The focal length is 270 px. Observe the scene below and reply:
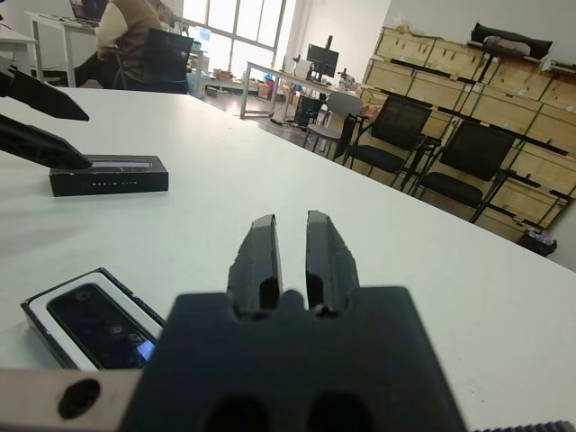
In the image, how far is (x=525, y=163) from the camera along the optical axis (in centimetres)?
229.3

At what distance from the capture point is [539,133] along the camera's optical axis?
7.245ft

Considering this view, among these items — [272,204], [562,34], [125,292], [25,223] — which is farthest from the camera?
[562,34]

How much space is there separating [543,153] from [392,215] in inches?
104.17

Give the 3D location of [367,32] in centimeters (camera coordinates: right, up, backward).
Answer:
(96.2, 271.5, -363.9)

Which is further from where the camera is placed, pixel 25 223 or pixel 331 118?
pixel 331 118

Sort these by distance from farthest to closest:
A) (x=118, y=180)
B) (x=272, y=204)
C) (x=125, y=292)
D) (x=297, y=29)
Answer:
1. (x=297, y=29)
2. (x=272, y=204)
3. (x=118, y=180)
4. (x=125, y=292)

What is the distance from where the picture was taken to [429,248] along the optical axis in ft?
1.321

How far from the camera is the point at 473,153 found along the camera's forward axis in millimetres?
2331

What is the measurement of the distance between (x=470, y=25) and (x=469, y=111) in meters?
0.861

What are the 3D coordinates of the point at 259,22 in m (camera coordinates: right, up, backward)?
(-0.662, 3.654, -4.643)

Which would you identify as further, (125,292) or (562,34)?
(562,34)

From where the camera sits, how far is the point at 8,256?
20.2 centimetres

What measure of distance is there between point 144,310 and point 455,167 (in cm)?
279.5

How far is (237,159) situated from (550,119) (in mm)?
2865

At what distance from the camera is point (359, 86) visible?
3157 millimetres

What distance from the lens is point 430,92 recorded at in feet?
9.069

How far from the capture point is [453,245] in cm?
43.3

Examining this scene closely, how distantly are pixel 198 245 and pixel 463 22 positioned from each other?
3496 millimetres

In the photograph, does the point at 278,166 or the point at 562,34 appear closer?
the point at 278,166

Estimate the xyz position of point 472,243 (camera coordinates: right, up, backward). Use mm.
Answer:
(302, -22, -459)

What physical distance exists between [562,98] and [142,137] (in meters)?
3.230

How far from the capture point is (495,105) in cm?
235.2
